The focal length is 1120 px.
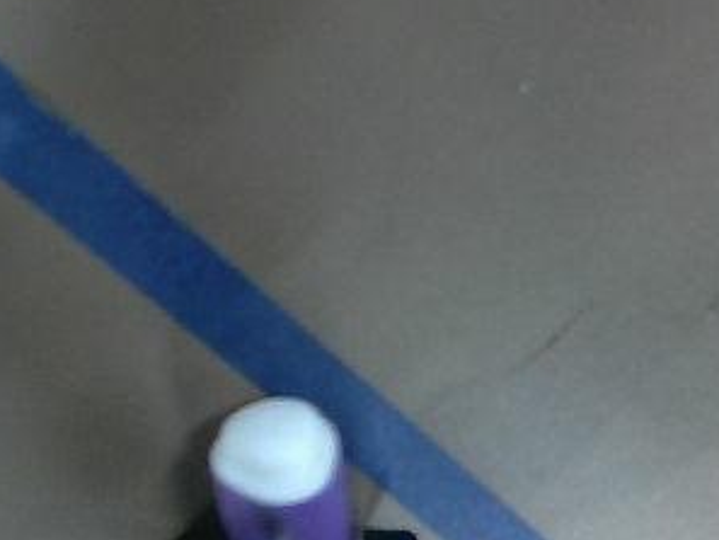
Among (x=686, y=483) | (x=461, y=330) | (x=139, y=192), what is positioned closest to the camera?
(x=139, y=192)

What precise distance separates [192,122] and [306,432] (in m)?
0.042

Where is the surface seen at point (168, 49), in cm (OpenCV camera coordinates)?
(-2.0, -2.3, 11.6)

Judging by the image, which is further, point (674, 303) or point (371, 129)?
point (674, 303)

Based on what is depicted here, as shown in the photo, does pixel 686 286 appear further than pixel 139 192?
Yes

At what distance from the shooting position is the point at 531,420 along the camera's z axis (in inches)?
6.21

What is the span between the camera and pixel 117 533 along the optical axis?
0.148 metres

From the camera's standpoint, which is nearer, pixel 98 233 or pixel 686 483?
pixel 98 233

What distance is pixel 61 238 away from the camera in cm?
12.4

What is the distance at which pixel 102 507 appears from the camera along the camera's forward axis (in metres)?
0.145

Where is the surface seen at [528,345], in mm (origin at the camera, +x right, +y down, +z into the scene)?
(22, 10, 151)

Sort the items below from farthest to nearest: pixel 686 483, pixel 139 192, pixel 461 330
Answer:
pixel 686 483
pixel 461 330
pixel 139 192

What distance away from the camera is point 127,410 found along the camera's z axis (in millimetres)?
138

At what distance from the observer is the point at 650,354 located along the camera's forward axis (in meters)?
0.157

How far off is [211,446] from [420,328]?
0.100 ft

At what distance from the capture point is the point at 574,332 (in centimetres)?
15.2

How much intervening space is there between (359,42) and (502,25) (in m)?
0.016

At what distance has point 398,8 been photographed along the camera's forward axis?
0.121 m

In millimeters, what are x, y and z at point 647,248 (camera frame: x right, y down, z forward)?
(36, -3, 147)

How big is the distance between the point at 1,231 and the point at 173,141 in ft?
0.071

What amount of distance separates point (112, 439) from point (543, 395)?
0.189 ft

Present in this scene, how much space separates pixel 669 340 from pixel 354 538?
1.99 inches

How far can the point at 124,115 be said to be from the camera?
11.8cm
